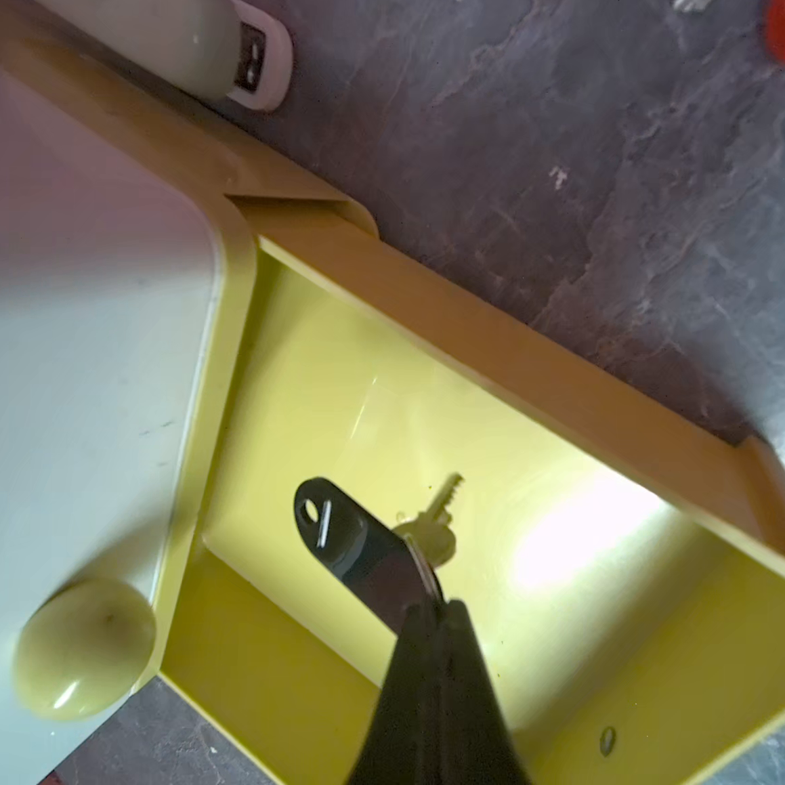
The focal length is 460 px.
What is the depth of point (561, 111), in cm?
13.6
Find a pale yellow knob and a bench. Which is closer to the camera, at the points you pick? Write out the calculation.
Pale yellow knob: pixel (85, 654), depth ≈ 10.6 cm
Bench: pixel (708, 183), depth ≈ 12.6 cm
Depths: 10.6 < 12.6
Closer: pale yellow knob
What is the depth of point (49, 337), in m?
0.078
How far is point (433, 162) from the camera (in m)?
0.156
